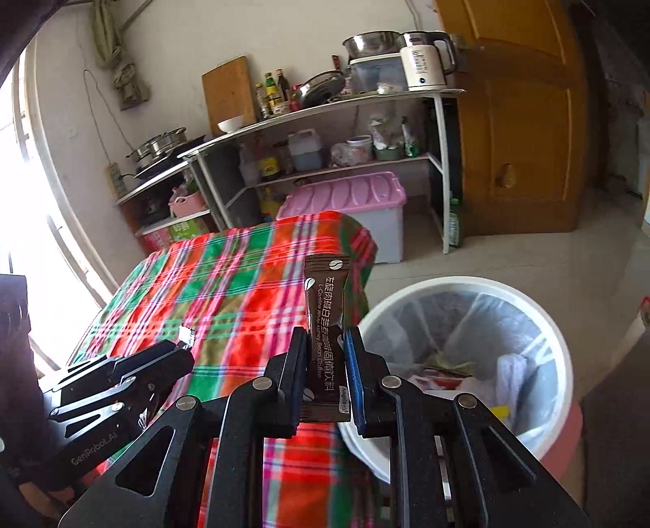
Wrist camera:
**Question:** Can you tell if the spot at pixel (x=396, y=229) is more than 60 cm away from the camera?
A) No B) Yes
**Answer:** B)

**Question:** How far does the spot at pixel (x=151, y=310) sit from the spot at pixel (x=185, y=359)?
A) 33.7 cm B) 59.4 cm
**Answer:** A)

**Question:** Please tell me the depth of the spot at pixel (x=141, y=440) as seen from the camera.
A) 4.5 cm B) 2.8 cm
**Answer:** A)

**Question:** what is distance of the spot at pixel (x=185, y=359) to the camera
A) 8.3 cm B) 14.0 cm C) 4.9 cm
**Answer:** B)

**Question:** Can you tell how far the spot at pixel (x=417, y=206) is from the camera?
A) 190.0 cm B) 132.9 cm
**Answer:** B)

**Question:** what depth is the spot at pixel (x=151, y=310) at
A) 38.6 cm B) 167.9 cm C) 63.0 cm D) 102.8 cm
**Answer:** A)

